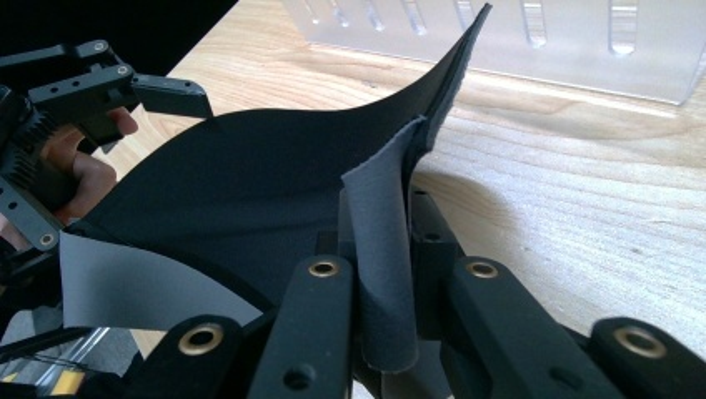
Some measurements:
deeper of the fabric seen at (378, 250) and the spot at (327, 67): the spot at (327, 67)
measured depth of the spot at (77, 85): 20.0cm
which farther the spot at (686, 100) or the spot at (257, 19): the spot at (257, 19)
the spot at (630, 235) camera depth: 15.0cm
the spot at (648, 93) depth value: 17.3cm
depth at the spot at (245, 29): 43.7cm
